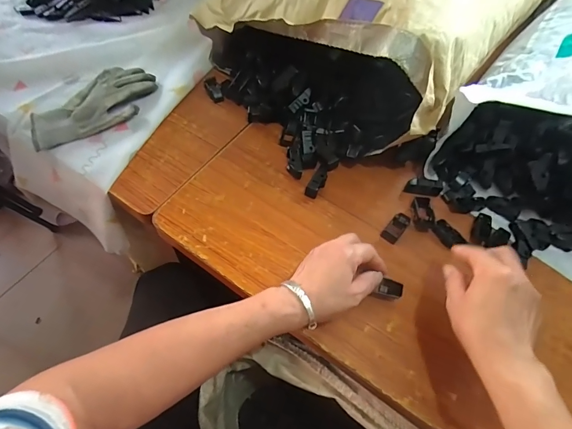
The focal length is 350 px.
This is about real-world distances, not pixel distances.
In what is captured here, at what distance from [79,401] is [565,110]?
0.539m

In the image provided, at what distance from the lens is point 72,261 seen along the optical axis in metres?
1.024

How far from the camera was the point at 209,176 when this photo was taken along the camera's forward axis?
1.705ft

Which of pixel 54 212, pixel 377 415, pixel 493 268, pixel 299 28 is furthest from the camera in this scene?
pixel 54 212

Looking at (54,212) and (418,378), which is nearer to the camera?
(418,378)

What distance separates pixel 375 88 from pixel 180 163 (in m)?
0.322

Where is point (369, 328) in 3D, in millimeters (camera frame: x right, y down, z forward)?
(98, 135, 424)

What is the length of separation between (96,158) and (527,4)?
0.749 m

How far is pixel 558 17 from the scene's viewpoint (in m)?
0.550

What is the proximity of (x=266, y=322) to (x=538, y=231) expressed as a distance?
39.6 cm

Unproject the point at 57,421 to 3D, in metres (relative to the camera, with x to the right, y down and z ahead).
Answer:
(-0.163, 0.148, 0.238)

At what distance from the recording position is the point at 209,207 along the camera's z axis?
0.490 meters

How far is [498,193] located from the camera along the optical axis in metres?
0.543

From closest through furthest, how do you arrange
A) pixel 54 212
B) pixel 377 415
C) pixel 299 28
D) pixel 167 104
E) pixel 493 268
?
pixel 493 268
pixel 377 415
pixel 299 28
pixel 167 104
pixel 54 212

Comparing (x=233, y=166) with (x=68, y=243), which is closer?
(x=233, y=166)

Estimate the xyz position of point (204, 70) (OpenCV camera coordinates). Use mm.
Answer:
(-149, -262, 628)

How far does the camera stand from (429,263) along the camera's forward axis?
18.70 inches

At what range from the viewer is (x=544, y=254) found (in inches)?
19.50

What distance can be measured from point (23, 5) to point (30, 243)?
67.0cm

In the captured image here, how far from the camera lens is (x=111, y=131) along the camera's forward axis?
53.5 cm

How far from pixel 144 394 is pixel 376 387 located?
0.798 feet

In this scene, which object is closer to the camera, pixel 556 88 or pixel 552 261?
pixel 556 88

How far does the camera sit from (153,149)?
53.2 cm
